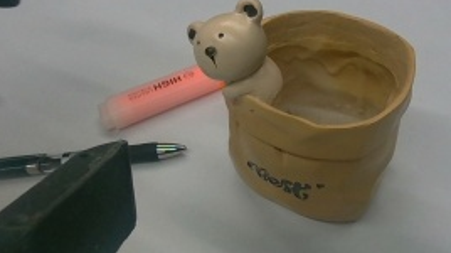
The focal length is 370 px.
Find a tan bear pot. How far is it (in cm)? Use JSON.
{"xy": [325, 139], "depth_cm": 12.9}
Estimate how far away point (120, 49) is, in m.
0.300
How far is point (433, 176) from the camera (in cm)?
19.1
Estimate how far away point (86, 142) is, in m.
0.238
